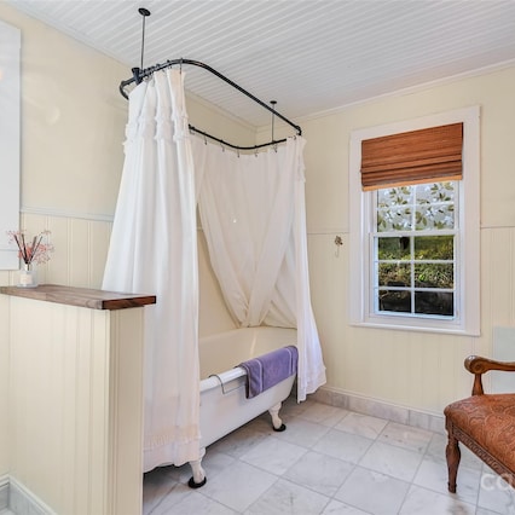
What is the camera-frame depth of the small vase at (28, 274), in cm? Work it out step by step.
Edges: (23, 262), (23, 287)
Actual size across the view ≈ 12.5 cm
Size in pixels = 287 - 262 = 25 px
Focal length ≈ 340 px
Depth = focal length × actual size / size in pixels = 340 × 12.5 / 25 = 170.0 cm
